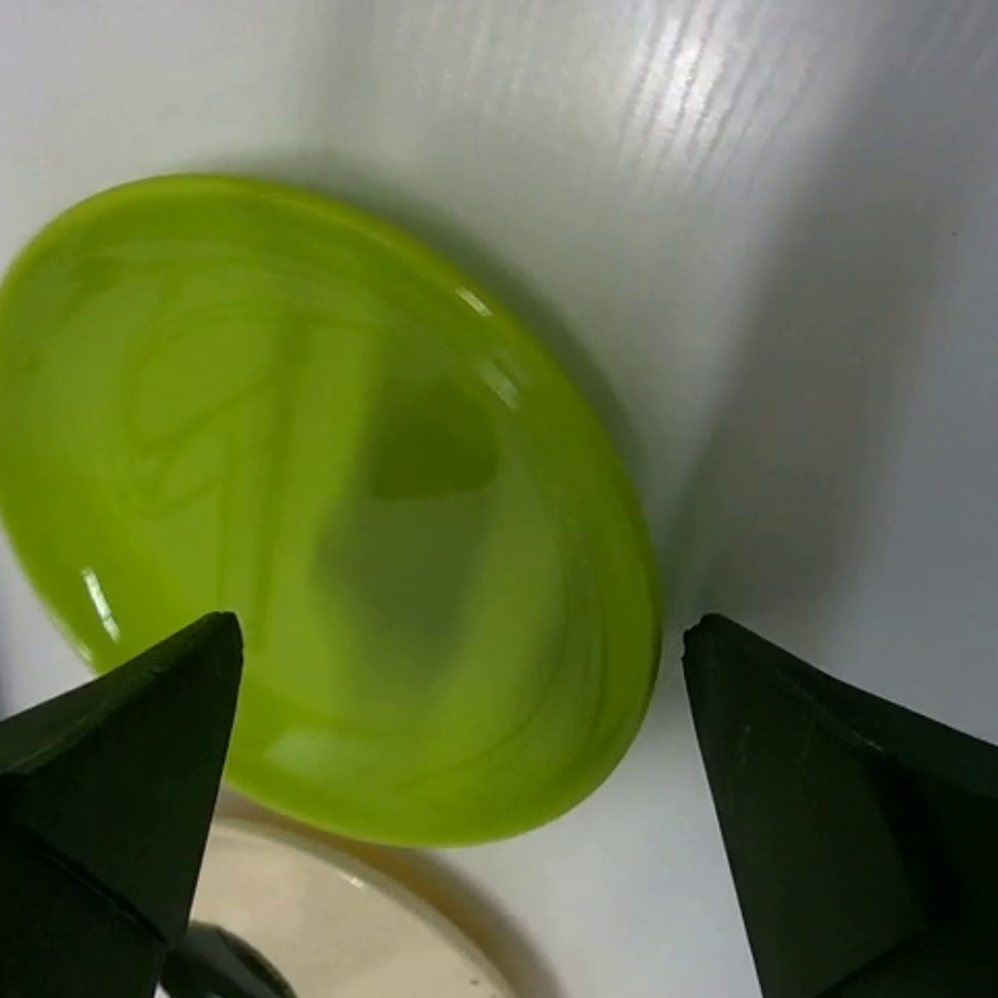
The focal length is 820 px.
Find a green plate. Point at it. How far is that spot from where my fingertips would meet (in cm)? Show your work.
Where the fingertips would meet: at (461, 628), depth ≈ 14.9 cm
Green plate: at (314, 500), depth ≈ 16.7 cm
Ahead = object depth − fingertip depth = 16.7 − 14.9 = 1.8 cm
Right of the fingertips ≈ -3.0 cm
Down from the fingertips ≈ -2.3 cm
Total distance = √(ahead² + right² + down²) = √(1.8² + (-3.0)² + (-2.3)²) = 4.2 cm
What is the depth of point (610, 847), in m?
0.19
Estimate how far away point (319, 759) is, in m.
0.20
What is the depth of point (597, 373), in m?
0.14
